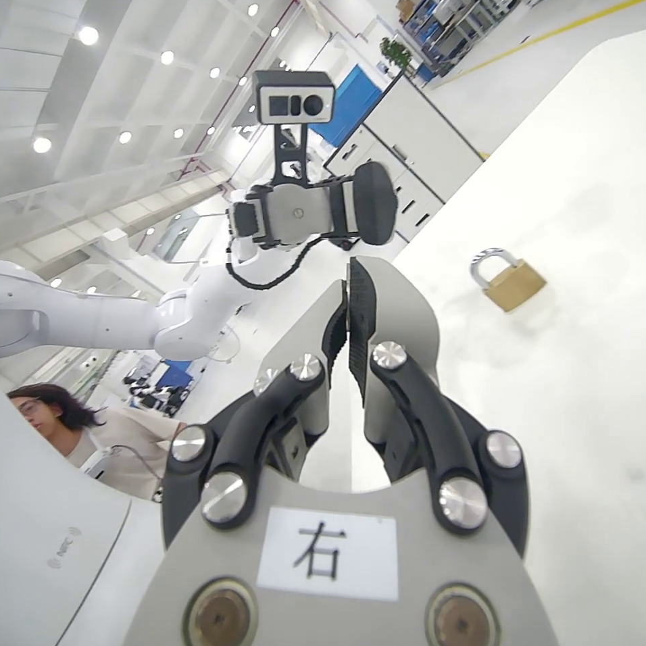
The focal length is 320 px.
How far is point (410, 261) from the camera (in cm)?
57.4
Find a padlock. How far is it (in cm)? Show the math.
Location: (518, 281)
Edge pixels: (486, 294), (521, 259)
Size in pixels = √((521 - 486)² + (294 - 259)²) = 49 px
Actual size ≈ 4.3 cm
Distance from the camera = focal length × actual size / size in pixels = 320 × 4.3 / 49 = 28.1 cm
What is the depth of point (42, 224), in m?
4.128
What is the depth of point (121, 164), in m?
4.906
